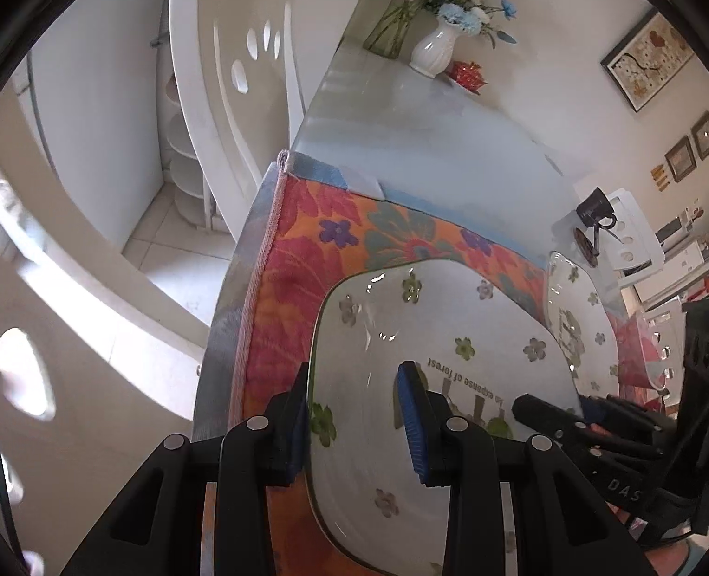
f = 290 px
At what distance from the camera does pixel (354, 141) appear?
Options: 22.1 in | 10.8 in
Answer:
10.8 in
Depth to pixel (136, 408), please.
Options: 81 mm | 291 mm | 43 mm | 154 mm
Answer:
154 mm
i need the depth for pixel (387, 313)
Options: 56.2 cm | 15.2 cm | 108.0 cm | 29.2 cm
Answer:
15.2 cm
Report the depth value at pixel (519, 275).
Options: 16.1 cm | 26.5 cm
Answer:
26.5 cm
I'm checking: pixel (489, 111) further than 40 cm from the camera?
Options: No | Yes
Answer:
Yes
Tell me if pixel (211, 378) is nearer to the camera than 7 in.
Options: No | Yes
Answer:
Yes
